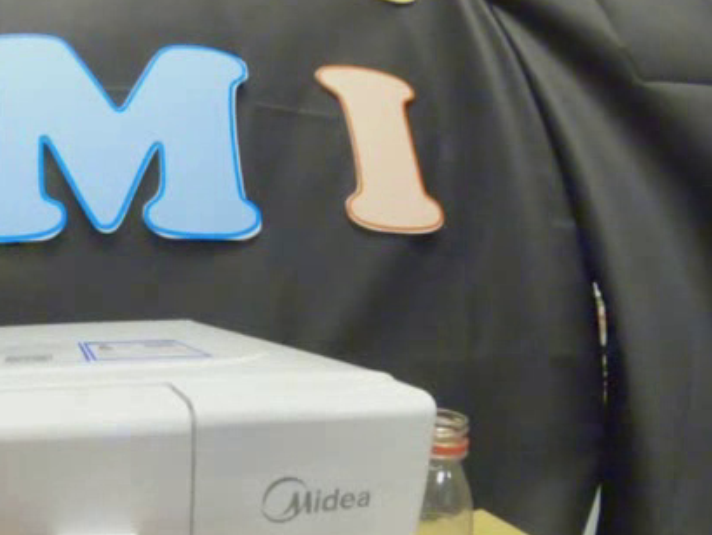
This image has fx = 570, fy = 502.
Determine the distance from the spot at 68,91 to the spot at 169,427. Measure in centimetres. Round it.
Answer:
The distance from the spot at 68,91 to the spot at 169,427 is 62 centimetres.
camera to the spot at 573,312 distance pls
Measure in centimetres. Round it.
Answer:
The picture puts the spot at 573,312 at a depth of 96 centimetres.
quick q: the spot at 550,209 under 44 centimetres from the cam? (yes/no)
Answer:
No.
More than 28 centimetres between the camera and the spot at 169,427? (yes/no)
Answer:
No.
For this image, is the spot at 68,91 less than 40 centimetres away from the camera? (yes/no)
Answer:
No.
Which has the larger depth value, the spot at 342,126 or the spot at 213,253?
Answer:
Of the spot at 342,126 and the spot at 213,253, the one with the larger depth is the spot at 342,126.
